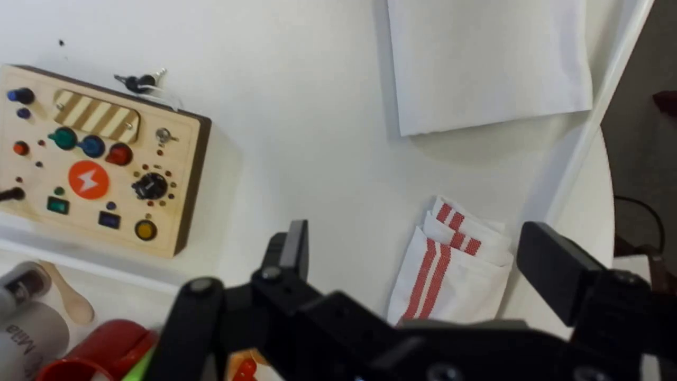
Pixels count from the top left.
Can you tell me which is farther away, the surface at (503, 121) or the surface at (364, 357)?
The surface at (503, 121).
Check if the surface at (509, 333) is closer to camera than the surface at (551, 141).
Yes.
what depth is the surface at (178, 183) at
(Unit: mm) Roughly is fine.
386 mm.
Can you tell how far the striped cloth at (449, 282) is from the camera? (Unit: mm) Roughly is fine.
382 mm.
